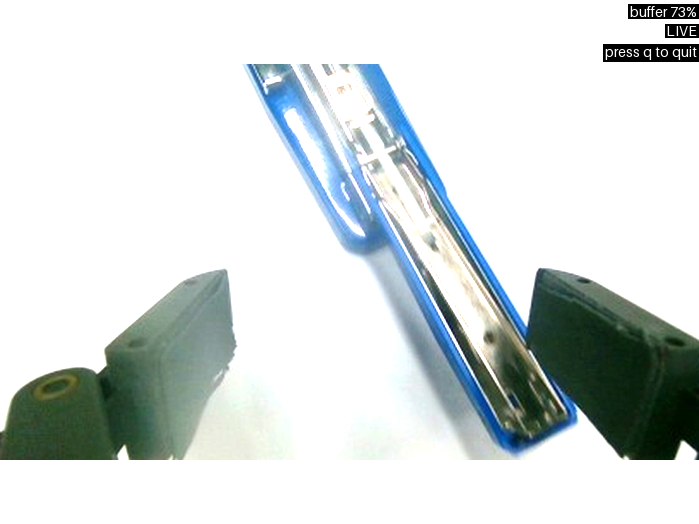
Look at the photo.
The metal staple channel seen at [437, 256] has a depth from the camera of 0.122m.
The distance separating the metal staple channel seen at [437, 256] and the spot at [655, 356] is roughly 0.067m.
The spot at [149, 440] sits 0.064m from the camera.
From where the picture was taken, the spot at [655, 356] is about 0.062m away.
